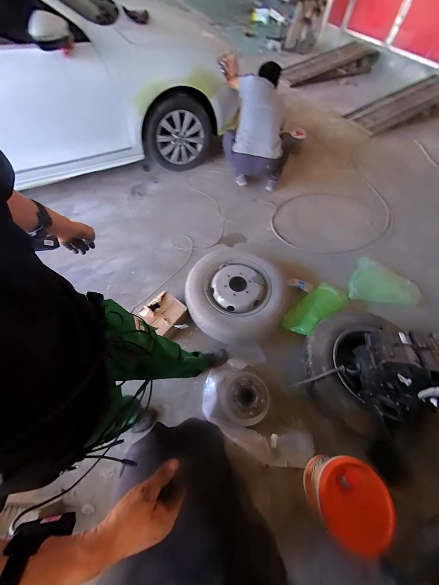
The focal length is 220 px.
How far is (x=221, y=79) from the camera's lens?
1.71m

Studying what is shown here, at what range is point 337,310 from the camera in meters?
1.29

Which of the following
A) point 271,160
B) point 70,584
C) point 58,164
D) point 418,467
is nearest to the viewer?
point 70,584

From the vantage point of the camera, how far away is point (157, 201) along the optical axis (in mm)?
1851

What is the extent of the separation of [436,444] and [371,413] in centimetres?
40.9

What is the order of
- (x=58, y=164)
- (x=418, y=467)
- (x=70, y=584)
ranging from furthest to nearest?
(x=58, y=164) > (x=418, y=467) > (x=70, y=584)

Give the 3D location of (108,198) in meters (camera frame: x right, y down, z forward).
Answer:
(-0.956, -0.811, 1.886)

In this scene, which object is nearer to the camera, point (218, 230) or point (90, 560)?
point (90, 560)

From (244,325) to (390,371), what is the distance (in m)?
0.68

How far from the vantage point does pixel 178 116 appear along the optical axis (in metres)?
1.68

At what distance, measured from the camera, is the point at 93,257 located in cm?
155.1

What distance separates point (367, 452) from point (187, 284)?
139.0 cm

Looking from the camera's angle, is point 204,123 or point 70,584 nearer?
point 70,584

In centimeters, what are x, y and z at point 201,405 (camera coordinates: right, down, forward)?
(-9.7, 60.9, 118.0)

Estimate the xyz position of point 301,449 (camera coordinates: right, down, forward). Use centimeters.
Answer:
(40.3, 77.3, 108.3)

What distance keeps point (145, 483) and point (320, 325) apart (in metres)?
1.17

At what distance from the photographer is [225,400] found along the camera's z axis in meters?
1.17

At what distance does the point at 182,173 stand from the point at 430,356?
6.747 feet

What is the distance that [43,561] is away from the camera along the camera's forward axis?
25.4 cm

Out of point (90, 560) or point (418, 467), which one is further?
point (418, 467)

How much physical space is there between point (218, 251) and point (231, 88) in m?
1.27

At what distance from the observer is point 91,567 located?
26.0cm

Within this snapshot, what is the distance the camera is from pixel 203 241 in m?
1.73
